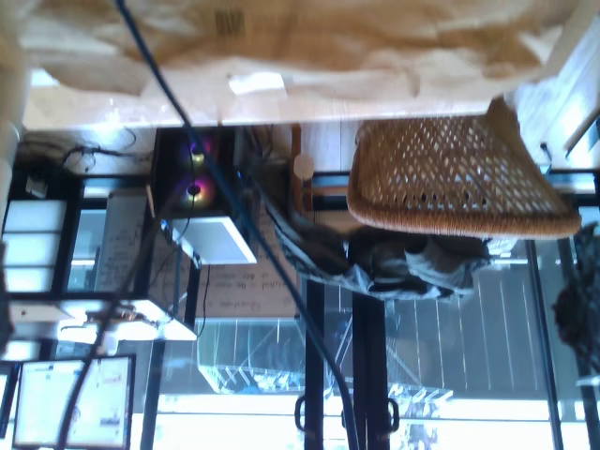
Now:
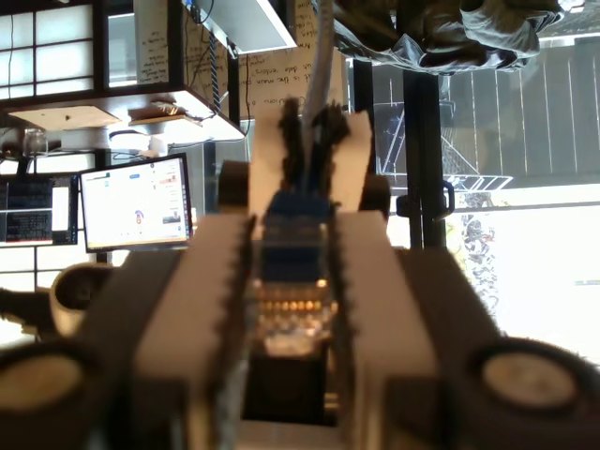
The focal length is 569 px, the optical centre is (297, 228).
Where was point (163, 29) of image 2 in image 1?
[132, 228]
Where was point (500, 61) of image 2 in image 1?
[439, 293]
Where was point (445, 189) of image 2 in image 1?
[390, 405]
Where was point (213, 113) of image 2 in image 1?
[170, 319]
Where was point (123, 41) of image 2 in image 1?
[90, 232]
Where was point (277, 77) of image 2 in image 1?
[236, 282]
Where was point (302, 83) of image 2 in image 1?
[258, 290]
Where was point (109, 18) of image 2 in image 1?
[81, 213]
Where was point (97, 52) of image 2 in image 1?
[63, 245]
